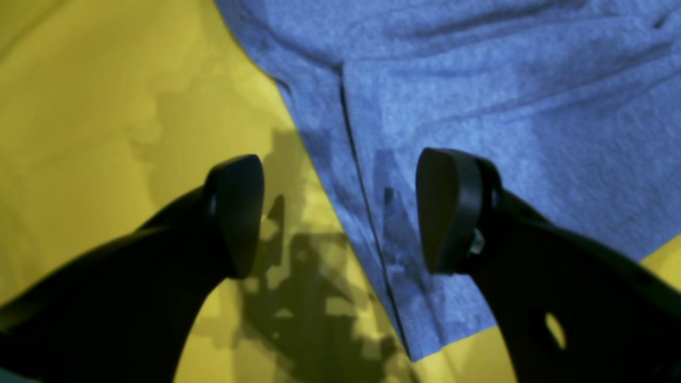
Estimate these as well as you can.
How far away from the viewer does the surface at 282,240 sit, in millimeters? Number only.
200
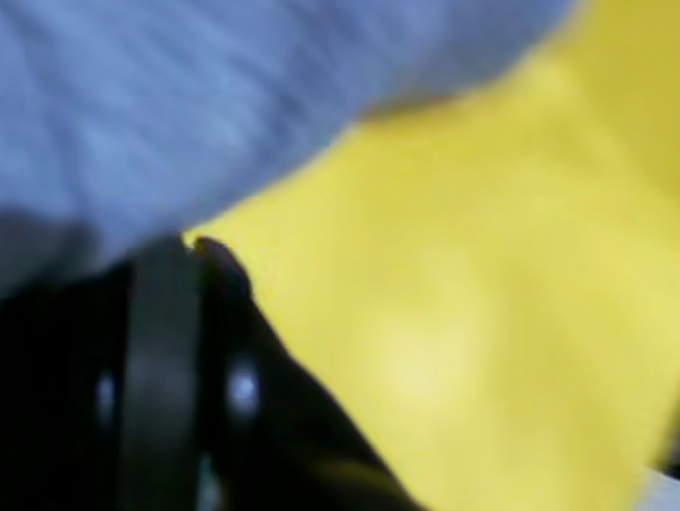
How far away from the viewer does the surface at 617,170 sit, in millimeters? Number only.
179
